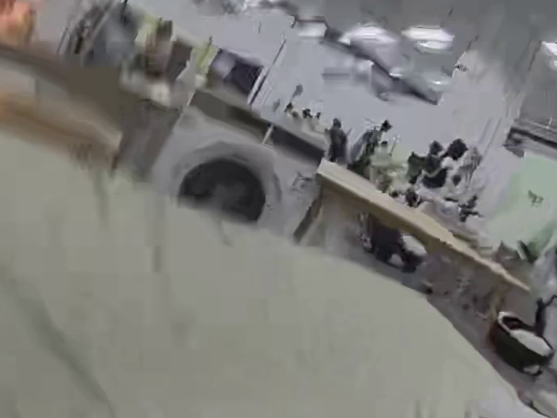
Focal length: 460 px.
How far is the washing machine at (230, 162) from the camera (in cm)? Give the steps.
True span: about 62.6 cm
Endpoints: (169, 135), (312, 198)
Apparent span = sqrt((312 - 169)^2 + (198 - 135)^2) = 156 px
Depth = focal length * true span / apparent span = 460 * 62.6 / 156 = 184.6 cm
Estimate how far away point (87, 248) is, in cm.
70.4
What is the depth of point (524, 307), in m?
4.023
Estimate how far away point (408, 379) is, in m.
0.841
